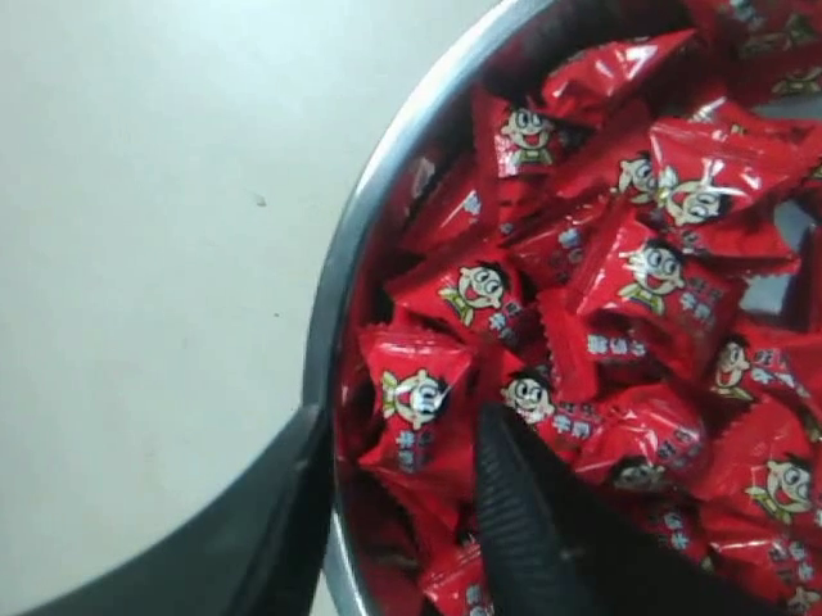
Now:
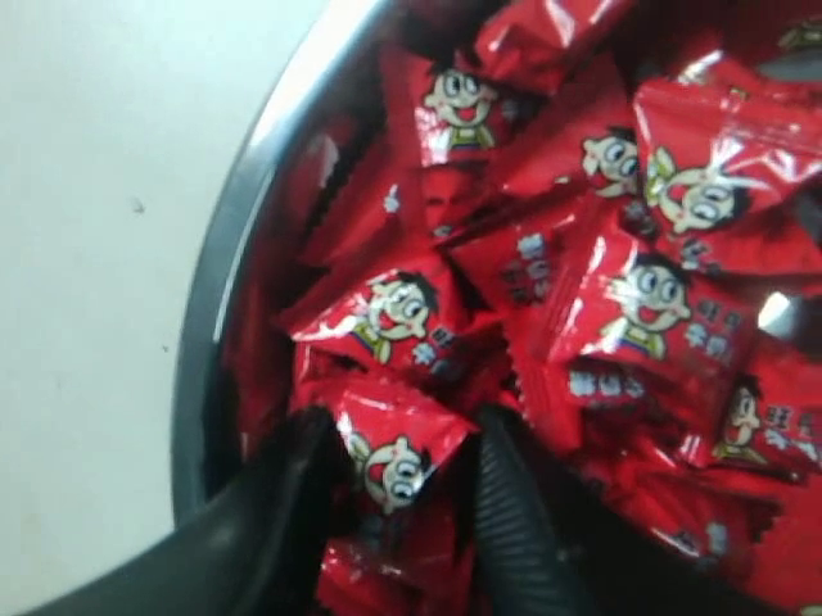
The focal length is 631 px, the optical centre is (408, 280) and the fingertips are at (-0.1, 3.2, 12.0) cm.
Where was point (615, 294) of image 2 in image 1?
[630, 266]
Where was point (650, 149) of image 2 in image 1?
[660, 166]
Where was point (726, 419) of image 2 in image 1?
[716, 366]
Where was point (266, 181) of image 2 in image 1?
[385, 184]
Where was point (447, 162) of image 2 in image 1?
[517, 174]
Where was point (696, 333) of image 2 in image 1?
[688, 299]
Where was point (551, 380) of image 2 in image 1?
[578, 328]
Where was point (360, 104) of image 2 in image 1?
[455, 130]
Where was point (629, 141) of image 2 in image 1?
[651, 162]
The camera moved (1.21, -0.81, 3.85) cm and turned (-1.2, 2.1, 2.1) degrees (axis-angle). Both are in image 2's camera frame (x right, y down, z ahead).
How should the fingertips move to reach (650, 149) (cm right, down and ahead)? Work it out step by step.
In image 1: (660, 166)
Lens distortion: small, but the shift is too small to rely on once the turn is undone
Estimated depth ≈ 10.1 cm
Right of the camera = (x - centre x) * depth / focal length = (650 - 408) * 10.1 / 631 = 3.9 cm
Down from the camera = (y - centre y) * depth / focal length = (149 - 280) * 10.1 / 631 = -2.1 cm
Offset = (right, down, depth) - fingertips = (3.9, -2.1, 10.1) - (-0.1, 3.2, 12.0) = (4.0, -5.3, -1.9) cm
Between the fingers? no
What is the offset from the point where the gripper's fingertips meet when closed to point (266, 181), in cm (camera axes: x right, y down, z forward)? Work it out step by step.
In image 1: (385, 184)
Lens distortion: small
Corrected for the turn = (385, 184) rotated by (1.2, -2.1, -2.1) degrees = (358, 172)
Parallax in x = 358 - 266 = 92 px
Pixels from centre = 358 - 408 = -50 px
Depth = (focal length * move right - pixels from centre * move ahead) / parallax = (631 * 1.21 - (-50) * 3.85) / 92 = (763.51 - (-192.5)) / 92 = 956.01 / 92 = 10.4 cm
Right of the camera = (x - centre x) * depth / focal length = (266 - 408) * 10.4 / 631 = -2.3 cm
Down from the camera = (y - centre y) * depth / focal length = (181 - 280) * 10.4 / 631 = -1.6 cm
Offset = (right, down, depth) - fingertips = (-2.3, -1.6, 10.4) - (-0.1, 3.2, 12.0) = (-2.2, -4.8, -1.6) cm
Between the fingers? no
